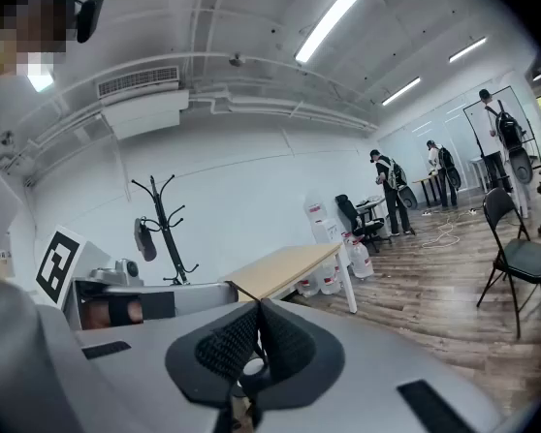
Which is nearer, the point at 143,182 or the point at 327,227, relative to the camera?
the point at 143,182

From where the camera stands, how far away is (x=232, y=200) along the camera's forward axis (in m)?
1.980

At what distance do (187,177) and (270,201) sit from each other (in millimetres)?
1228

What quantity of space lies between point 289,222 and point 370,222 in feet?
4.973

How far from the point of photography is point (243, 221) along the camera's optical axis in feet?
6.485

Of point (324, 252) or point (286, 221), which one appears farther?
point (286, 221)

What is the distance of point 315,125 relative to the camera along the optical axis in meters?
3.250

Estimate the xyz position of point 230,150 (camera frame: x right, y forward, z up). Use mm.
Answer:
(-612, 2152, 1036)

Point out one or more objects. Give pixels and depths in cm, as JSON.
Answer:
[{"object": "coat rack", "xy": [168, 220], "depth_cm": 89.4}, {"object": "umbrella", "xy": [144, 240], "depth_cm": 84.4}]

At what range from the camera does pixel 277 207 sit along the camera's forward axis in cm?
225.1

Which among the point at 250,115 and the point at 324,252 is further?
the point at 250,115

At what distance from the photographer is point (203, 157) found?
1945 mm

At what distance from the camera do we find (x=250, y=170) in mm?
2215

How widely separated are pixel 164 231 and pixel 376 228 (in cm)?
298.5

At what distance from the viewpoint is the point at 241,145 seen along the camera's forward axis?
7.410 feet

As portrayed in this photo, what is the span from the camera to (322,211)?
2.301 m

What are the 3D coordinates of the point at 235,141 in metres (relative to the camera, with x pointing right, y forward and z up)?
(-0.556, 2.224, 1.220)

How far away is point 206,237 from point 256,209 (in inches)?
31.49
